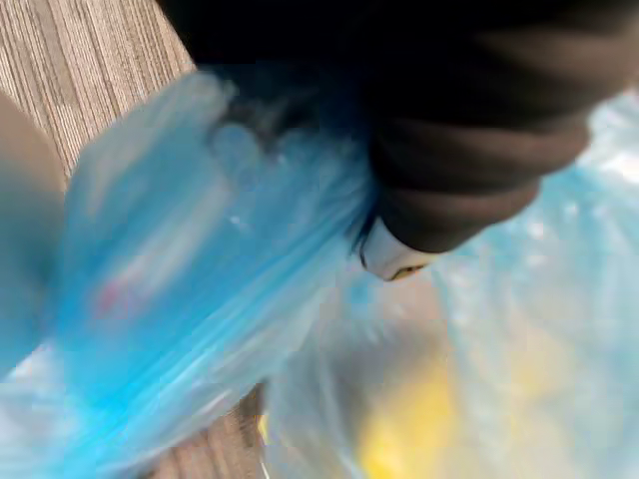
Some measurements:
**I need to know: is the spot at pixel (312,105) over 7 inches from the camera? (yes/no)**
no

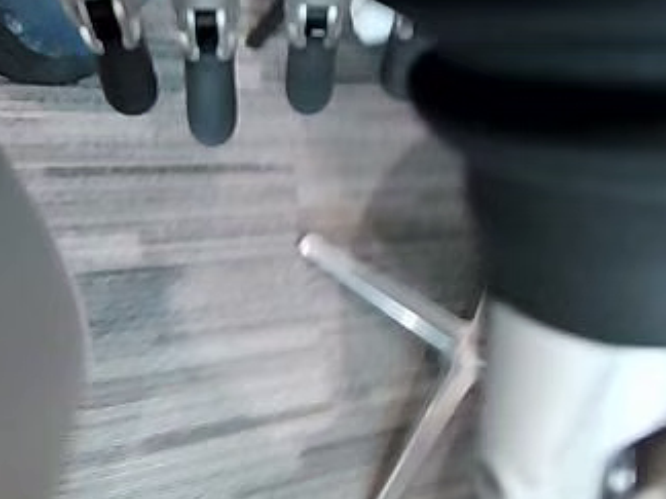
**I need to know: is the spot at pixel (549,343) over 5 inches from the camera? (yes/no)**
no

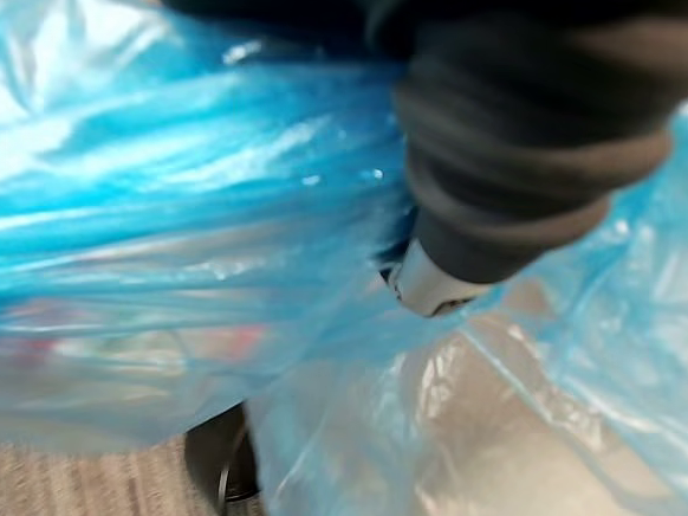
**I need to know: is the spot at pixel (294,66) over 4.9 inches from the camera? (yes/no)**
no

